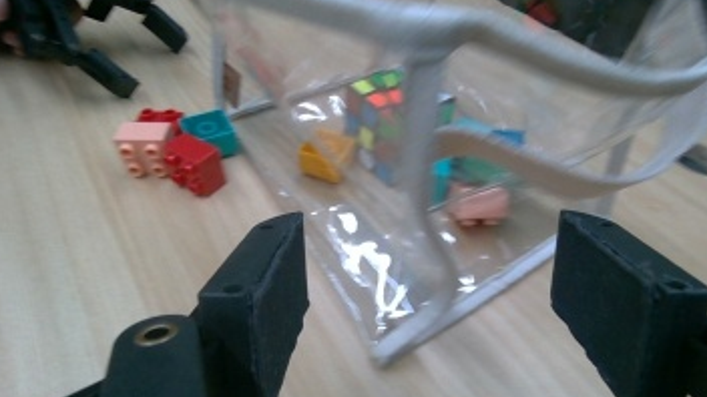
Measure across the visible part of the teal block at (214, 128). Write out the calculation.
Actual size ≈ 4.0 cm
Opposite edges: (194, 115), (237, 144)
Apparent size = √((237 − 194)² + (144 − 115)²) = 52 px
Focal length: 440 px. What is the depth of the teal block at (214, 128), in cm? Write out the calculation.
Depth = focal length × actual size ÷ apparent size = 440 × 4.0 ÷ 52 = 33.8 cm
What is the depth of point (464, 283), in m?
0.270
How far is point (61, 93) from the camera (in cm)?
36.1
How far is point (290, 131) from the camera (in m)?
0.354
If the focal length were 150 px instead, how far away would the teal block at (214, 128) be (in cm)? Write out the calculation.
Depth = focal length × actual size ÷ apparent size = 150 × 4.0 ÷ 52 = 11.5 cm
